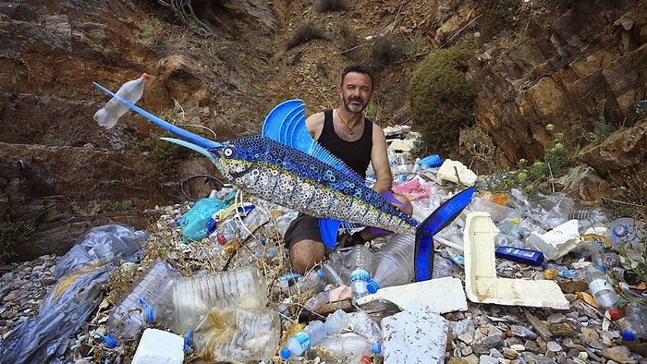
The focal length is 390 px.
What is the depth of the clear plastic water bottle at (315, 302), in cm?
253.7
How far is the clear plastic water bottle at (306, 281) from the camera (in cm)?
276.1
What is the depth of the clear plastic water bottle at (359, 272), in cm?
283.7
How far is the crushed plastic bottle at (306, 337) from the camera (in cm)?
209.0
